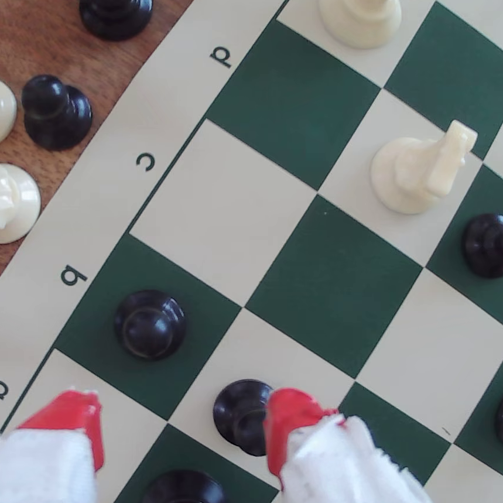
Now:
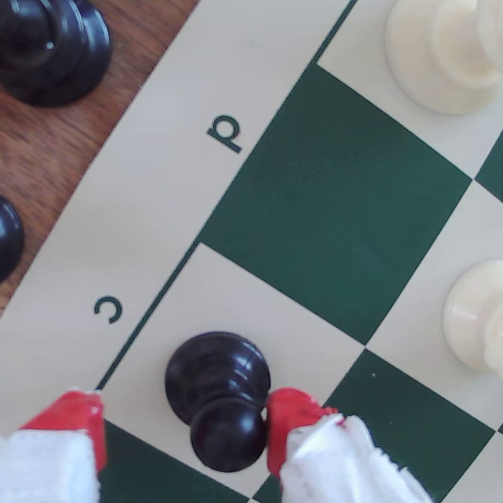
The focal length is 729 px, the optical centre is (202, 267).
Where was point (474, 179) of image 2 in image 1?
[383, 88]
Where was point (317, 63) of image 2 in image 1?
[276, 19]
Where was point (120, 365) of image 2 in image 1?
[150, 202]
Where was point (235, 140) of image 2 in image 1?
[227, 61]
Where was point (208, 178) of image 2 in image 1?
[209, 83]
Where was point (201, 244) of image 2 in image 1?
[205, 123]
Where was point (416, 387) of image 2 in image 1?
[353, 227]
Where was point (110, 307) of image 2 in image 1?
[145, 162]
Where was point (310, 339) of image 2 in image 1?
[277, 187]
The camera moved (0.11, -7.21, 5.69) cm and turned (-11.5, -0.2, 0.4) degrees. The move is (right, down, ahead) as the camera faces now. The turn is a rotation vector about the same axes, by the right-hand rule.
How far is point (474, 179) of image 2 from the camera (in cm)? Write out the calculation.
Match in image 1: (383, 88)
Lens distortion: too large to triangulate
Estimated depth ≈ 12.3 cm
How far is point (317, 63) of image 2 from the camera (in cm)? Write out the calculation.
Match in image 1: (276, 19)
Lens distortion: too large to triangulate
Estimated depth ≈ 11.8 cm
